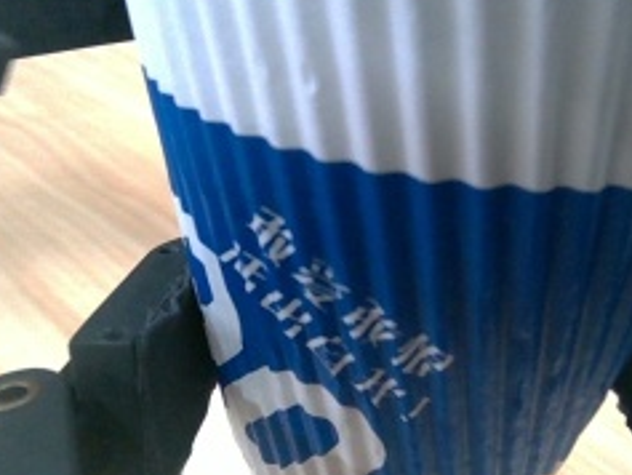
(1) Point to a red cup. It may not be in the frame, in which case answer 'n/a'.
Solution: n/a
(2) How far is point (574, 377) from me, looking through this camera?
Solution: 2.5 inches.
(3) What's the depth to point (230, 84)?
Solution: 1.9 inches.
